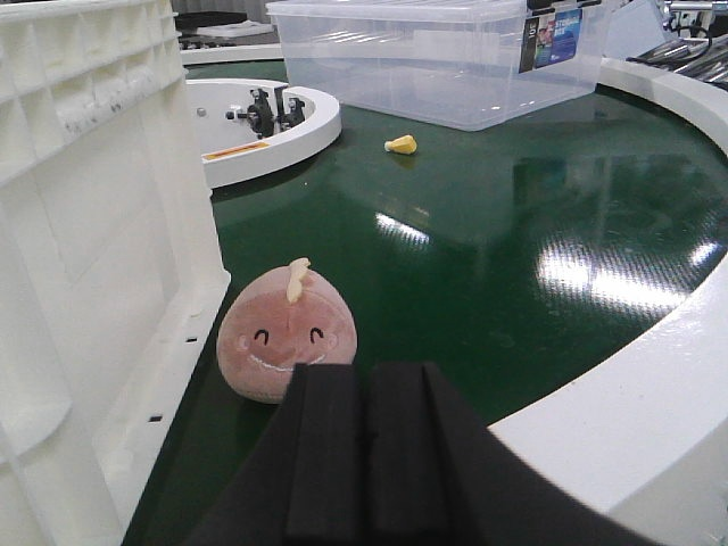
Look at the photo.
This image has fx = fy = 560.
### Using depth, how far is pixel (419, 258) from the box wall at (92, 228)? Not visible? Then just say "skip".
About 29.3cm

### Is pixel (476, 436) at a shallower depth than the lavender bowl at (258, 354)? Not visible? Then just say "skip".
skip

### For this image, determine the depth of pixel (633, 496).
About 23.9cm

